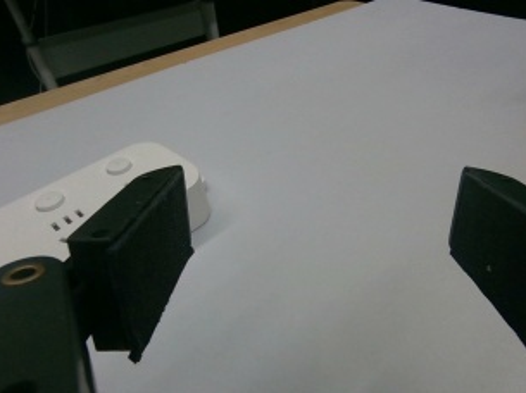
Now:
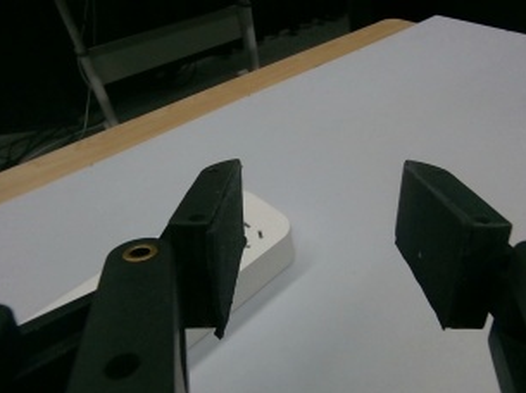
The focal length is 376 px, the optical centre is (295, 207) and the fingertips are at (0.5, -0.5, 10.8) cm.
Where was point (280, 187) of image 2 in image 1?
[203, 146]
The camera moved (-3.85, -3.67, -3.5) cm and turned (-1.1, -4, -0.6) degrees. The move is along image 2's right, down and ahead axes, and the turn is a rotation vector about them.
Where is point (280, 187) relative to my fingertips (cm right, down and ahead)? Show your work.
Match in image 1: (203, 146)
Lens distortion: small
Without the rotation = (203, 146) rotated by (1.1, 4, 0.6) degrees = (231, 139)
Disparity in x = 231 - 280 = -49 px
Pixels from centre = 231 - 295 = -64 px
Depth = (focal length * move right - pixels from centre * move ahead) / disparity = (376 * (-3.85) - (-64) * (-3.5)) / (-49) = (-1447.6 - 224) / (-49) = -1671.6 / (-49) = 34.1 cm
Right of the camera = (x - centre x) * depth / focal length = (280 - 295) * 34.1 / 376 = -1.4 cm
Down from the camera = (y - centre y) * depth / focal length = (187 - 207) * 34.1 / 376 = -1.8 cm
From the fingertips = (right, down, depth) - fingertips = (-1.4, -1.8, 34.1) - (0.5, -0.5, 10.8) = (-1.9, -1.3, 23.3) cm
Would closing now pinch that exact spot? no
